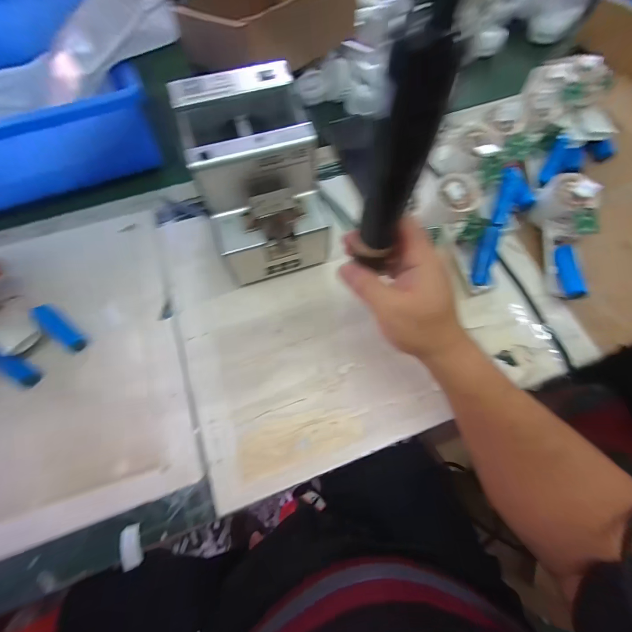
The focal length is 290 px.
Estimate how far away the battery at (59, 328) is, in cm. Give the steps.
Edge pixels: (35, 307), (83, 349)
True size ≈ 7.7 cm
Size in the image = sqrt((83 - 35)^2 + (349 - 307)^2) = 64 px
Depth = focal length * true size / size in the image = 290 * 7.7 / 64 = 34.9 cm
